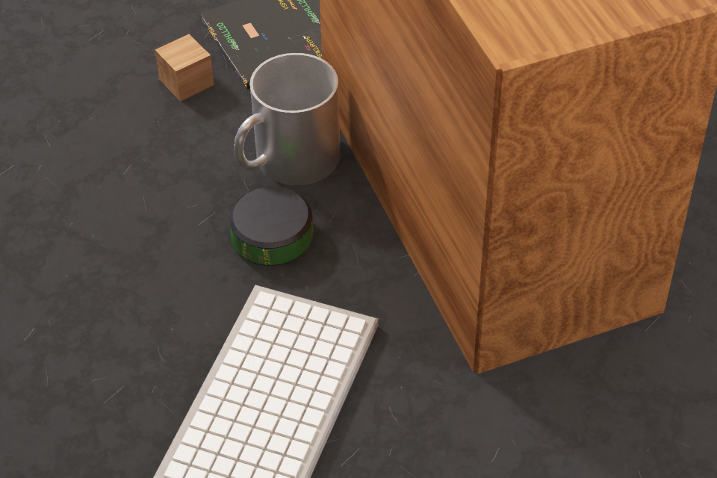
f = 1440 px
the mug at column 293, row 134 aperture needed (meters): 0.1
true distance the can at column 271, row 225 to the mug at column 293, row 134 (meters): 0.1
